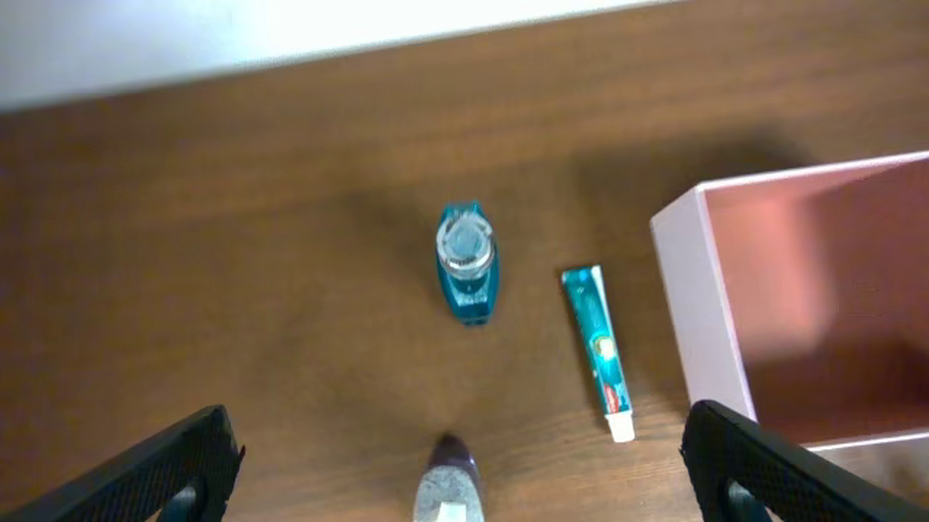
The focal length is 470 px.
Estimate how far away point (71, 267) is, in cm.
43.4
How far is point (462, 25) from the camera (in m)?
0.47
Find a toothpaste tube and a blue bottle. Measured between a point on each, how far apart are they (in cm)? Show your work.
Toothpaste tube: pixel (582, 280), depth ≈ 41.3 cm
Blue bottle: pixel (466, 245), depth ≈ 25.0 cm
Offset in the image plane ≈ 10.5 cm
Depth offset = 41.3 - 25.0 = 16.3 cm
Distance = √(offset in the image plane² + depth offset²) = √(10.5² + 16.3²) = 19.4 cm
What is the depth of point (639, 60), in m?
0.46
